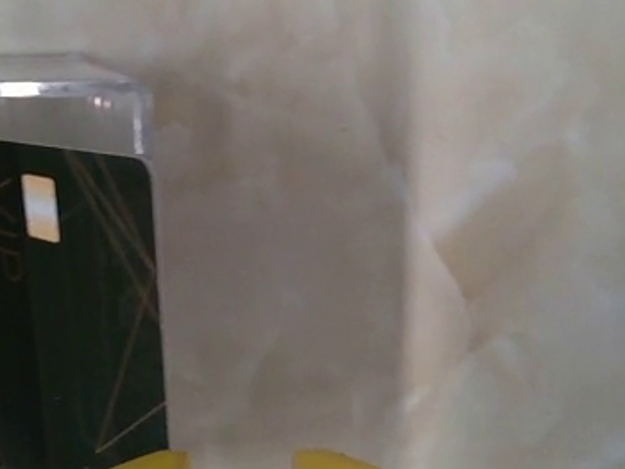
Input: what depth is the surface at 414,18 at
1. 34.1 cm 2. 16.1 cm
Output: 2
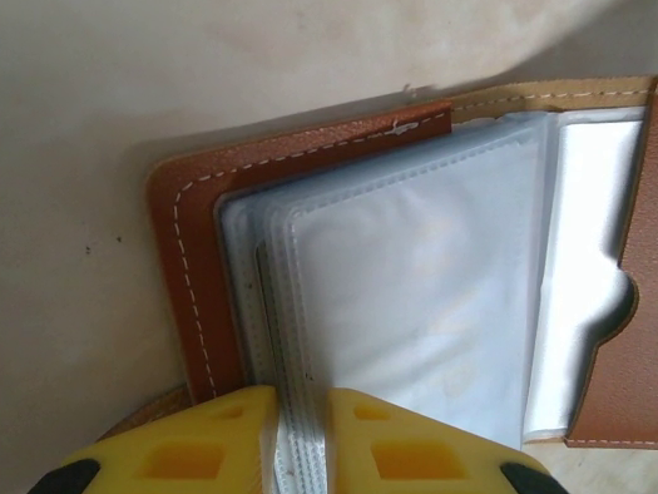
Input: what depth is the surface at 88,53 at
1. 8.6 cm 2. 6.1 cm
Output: 2
